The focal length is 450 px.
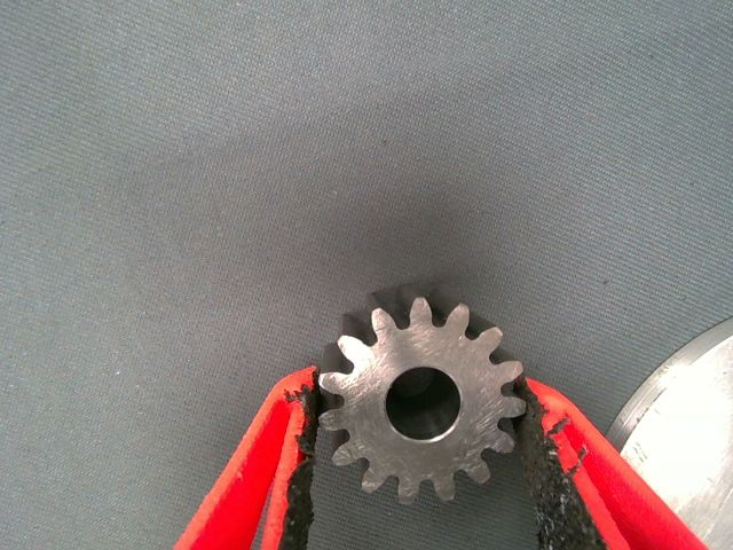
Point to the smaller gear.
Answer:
(422, 399)

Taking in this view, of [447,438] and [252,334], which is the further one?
[252,334]

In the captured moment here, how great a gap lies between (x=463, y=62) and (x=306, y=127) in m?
0.04

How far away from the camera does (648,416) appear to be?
11.3 cm

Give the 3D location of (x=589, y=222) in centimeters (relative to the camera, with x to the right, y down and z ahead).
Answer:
(5.5, -1.5, 11.3)

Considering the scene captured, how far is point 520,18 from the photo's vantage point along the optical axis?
0.351 ft

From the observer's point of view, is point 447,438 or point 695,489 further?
point 695,489

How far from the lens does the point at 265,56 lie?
10.4cm

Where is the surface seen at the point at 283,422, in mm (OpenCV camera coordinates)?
(-16, 26, 81)

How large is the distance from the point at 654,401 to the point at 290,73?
0.400 feet

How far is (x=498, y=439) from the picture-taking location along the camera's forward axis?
8.7 cm

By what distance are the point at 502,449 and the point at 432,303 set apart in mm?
39

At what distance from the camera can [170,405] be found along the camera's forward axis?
11.2 centimetres

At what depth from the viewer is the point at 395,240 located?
11.0 centimetres

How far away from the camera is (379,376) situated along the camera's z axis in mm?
85

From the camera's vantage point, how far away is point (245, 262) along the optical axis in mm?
109

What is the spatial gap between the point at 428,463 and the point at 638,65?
0.351ft
